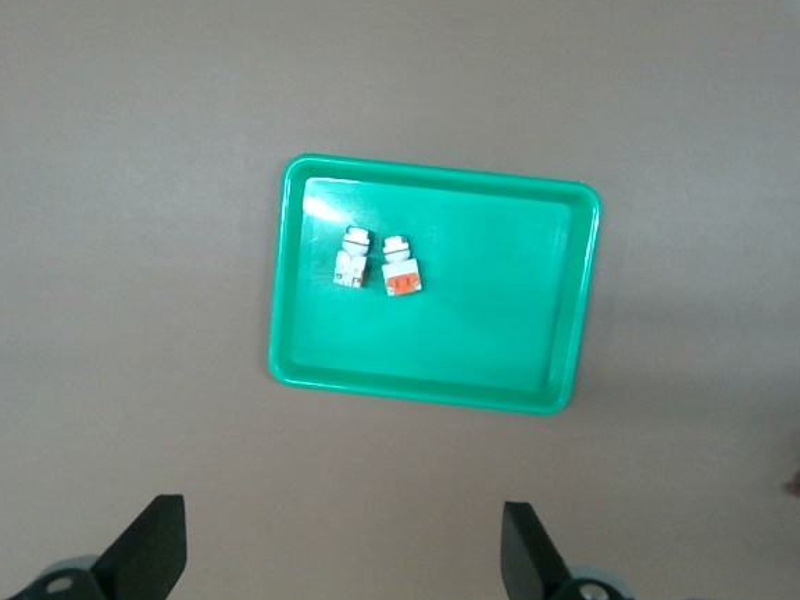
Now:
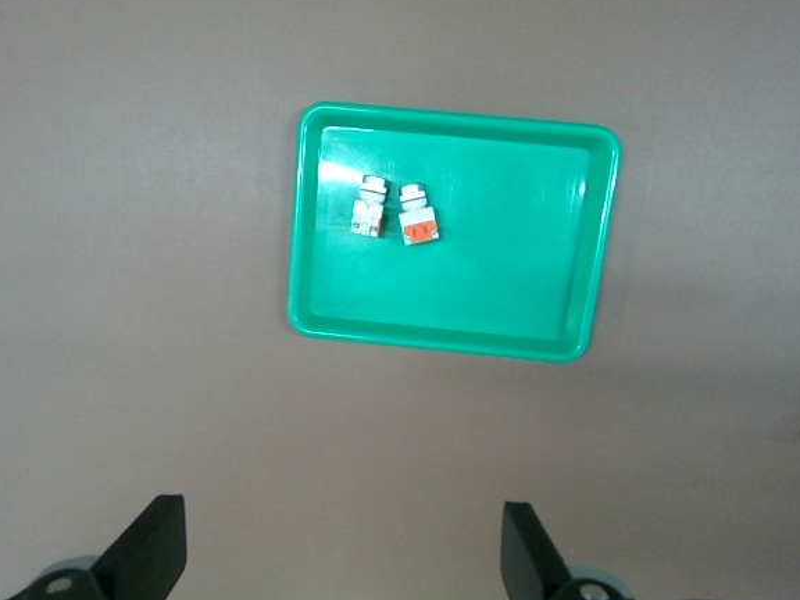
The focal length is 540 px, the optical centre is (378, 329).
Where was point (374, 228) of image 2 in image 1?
[357, 279]
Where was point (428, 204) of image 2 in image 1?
[411, 256]
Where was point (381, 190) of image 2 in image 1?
[364, 242]
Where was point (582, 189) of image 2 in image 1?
[564, 243]
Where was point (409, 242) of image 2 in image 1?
[391, 293]
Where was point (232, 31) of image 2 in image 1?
[219, 82]
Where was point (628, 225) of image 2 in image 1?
[609, 279]
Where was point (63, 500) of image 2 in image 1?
[29, 552]
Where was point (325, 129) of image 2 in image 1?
[310, 180]
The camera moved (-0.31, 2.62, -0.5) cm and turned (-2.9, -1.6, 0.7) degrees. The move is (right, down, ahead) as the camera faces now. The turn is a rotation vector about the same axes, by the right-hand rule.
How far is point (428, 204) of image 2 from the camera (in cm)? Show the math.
Match in image 1: (411, 256)
Lens distortion: small
Without the rotation = (411, 256) rotated by (2.9, 1.6, -0.7) degrees = (425, 227)
Disparity in y = 227 - 204 = 23 px
Pixels from centre = 227 - 329 = -102 px
Depth = (focal length * move down - pixels from centre * move ahead) / disparity = (540 * 2.62 - (-102) * (-0.5)) / 23 = (1414.8 - 51) / 23 = 1363.8 / 23 = 59.3 cm
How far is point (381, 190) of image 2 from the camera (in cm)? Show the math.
Match in image 1: (364, 242)
Lens distortion: small
Without the rotation = (364, 242) rotated by (2.9, 1.6, -0.7) degrees = (378, 214)
Disparity in y = 214 - 190 = 24 px
Pixels from centre = 214 - 329 = -115 px
Depth = (focal length * move down - pixels from centre * move ahead) / disparity = (540 * 2.62 - (-115) * (-0.5)) / 24 = (1414.8 - 57.5) / 24 = 1357.3 / 24 = 56.6 cm
